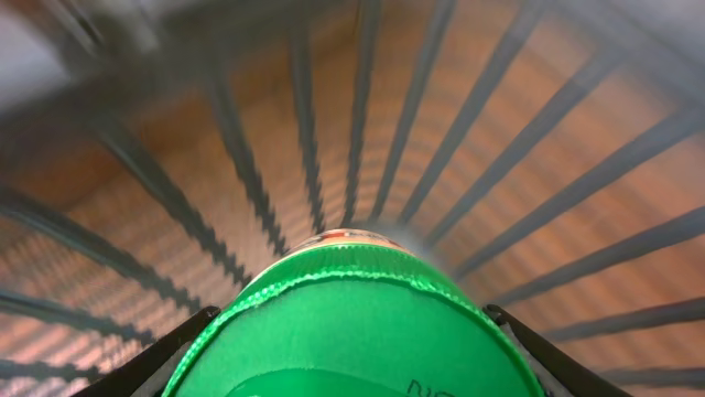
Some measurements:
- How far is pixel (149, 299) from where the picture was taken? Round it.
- Maybe 21 centimeters.
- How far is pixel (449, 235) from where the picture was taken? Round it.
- Maybe 28 centimeters.
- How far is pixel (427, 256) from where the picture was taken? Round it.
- Maybe 32 centimeters.
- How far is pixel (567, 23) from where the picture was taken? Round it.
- Maybe 14 centimeters.
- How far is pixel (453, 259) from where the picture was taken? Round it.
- Maybe 30 centimeters.
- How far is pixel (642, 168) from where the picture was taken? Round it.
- Maybe 15 centimeters.
